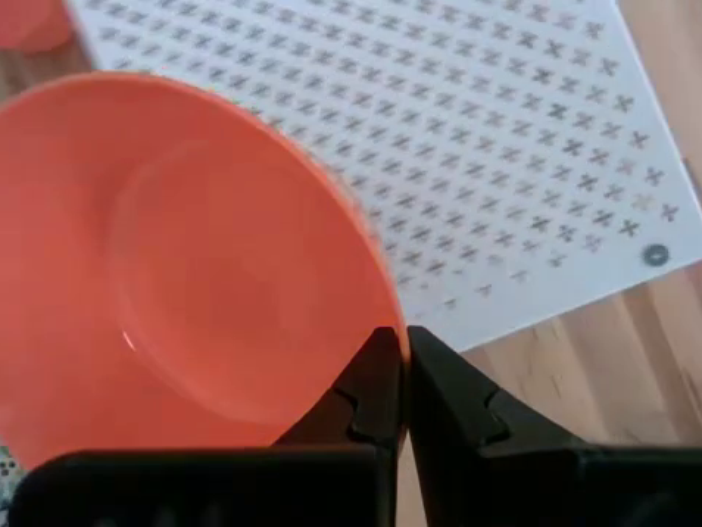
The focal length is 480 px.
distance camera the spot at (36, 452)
Depth: 5.1 inches.
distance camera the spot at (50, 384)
Depth: 5.4 inches.
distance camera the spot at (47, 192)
Depth: 5.1 inches.
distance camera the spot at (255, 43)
Depth: 8.4 inches.
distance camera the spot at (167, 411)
Depth: 5.8 inches.
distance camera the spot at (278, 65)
Depth: 8.3 inches.
